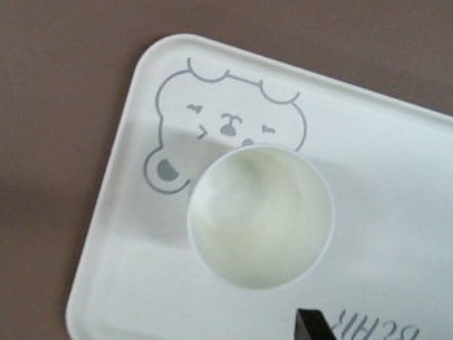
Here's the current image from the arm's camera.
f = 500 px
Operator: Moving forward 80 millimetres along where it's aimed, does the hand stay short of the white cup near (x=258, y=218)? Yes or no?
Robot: Yes.
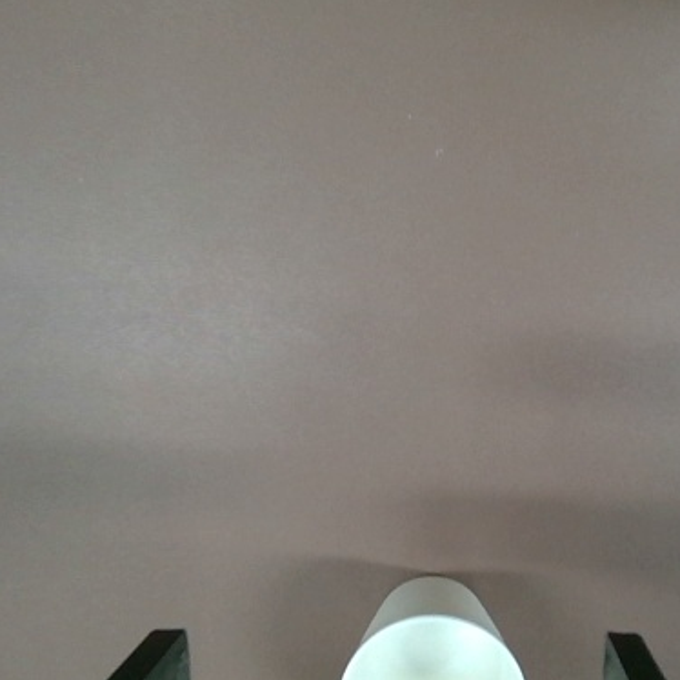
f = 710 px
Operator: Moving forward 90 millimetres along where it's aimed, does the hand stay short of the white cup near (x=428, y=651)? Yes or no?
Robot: Yes.
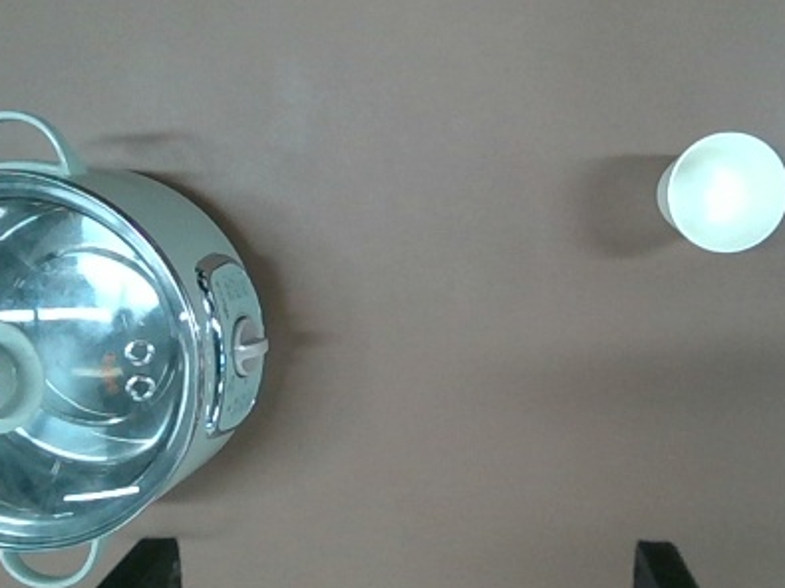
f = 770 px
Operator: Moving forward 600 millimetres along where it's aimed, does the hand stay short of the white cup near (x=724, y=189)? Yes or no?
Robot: No.
